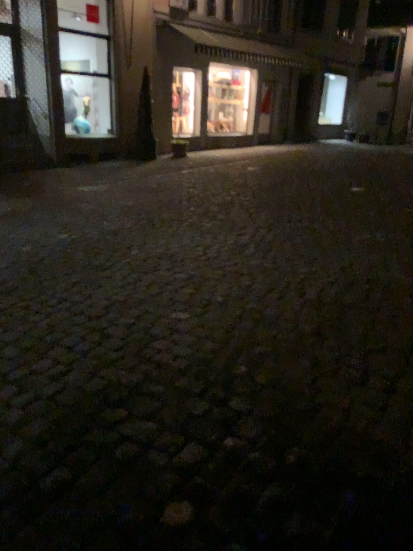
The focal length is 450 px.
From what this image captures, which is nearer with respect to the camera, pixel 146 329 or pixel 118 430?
pixel 118 430

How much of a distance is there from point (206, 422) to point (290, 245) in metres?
2.91

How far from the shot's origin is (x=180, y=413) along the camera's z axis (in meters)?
2.12

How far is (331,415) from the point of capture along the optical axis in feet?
6.74

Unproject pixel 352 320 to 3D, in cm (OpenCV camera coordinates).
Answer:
(97, 34, 297)

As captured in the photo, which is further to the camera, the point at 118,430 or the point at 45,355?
the point at 45,355

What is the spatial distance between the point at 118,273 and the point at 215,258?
931 millimetres

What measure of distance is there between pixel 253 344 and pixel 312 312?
604 mm

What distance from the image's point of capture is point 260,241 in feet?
15.8

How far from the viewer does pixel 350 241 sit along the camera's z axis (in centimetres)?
474

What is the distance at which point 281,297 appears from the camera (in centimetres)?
340

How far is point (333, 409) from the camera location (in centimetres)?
209

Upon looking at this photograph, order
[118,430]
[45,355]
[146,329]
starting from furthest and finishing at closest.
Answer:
1. [146,329]
2. [45,355]
3. [118,430]

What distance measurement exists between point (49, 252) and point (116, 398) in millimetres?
2788

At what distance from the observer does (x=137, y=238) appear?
498cm

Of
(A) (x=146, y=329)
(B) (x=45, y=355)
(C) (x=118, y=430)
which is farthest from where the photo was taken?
(A) (x=146, y=329)

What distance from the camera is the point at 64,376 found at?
2465 mm

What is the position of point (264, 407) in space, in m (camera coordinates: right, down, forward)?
(0.28, 0.65, 2.13)

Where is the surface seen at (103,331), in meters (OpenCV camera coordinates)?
(-0.67, 0.41, 2.96)

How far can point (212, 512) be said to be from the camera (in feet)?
5.25

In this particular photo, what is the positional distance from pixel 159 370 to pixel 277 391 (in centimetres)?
67

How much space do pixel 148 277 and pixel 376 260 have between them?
2074 millimetres
